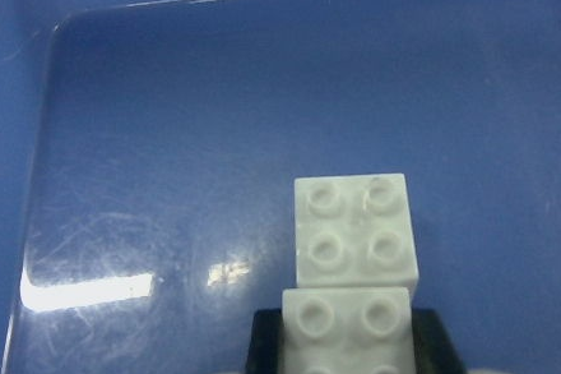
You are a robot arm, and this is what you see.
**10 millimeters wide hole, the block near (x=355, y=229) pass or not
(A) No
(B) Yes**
(A) No

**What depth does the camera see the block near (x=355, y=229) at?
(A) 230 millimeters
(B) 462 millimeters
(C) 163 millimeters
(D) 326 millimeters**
(C) 163 millimeters

